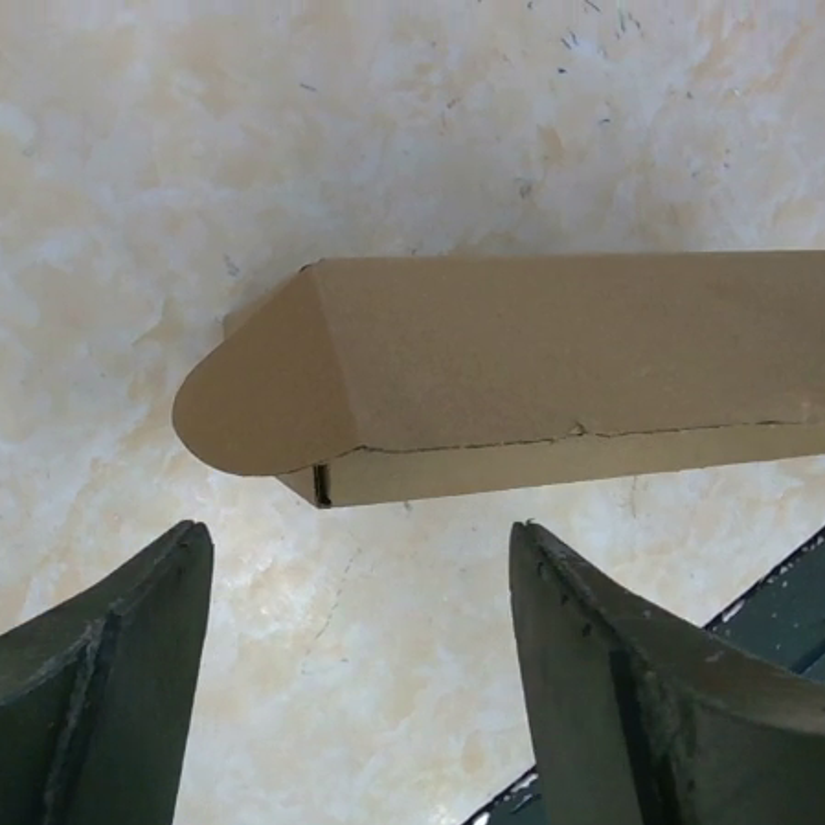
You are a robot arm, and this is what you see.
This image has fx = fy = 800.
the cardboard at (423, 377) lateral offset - right: 14 mm
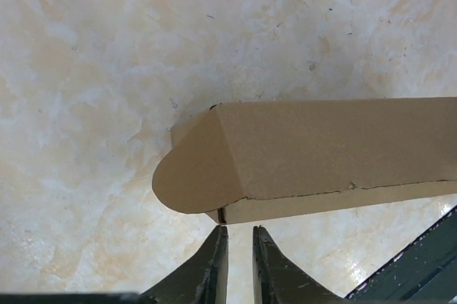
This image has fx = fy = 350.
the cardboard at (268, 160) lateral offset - right: 12 mm
